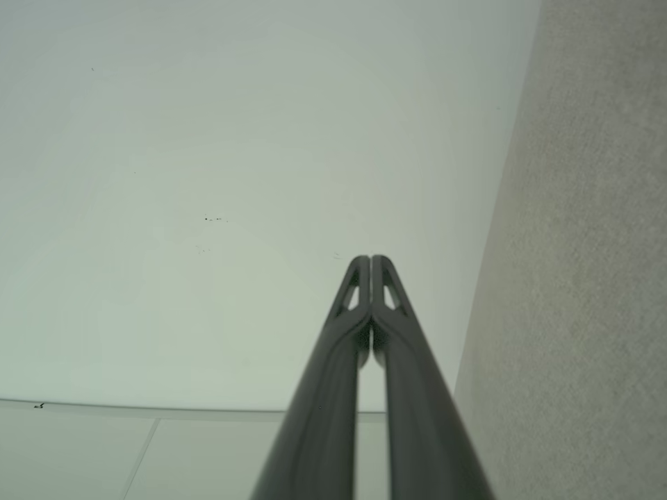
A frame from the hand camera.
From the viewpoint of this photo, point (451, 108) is 52.9 cm away.
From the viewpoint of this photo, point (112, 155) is 65.0 cm away.
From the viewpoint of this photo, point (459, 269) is 70.7 cm away.
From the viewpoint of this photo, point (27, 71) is 57.9 cm away.
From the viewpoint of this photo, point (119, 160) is 65.5 cm away.
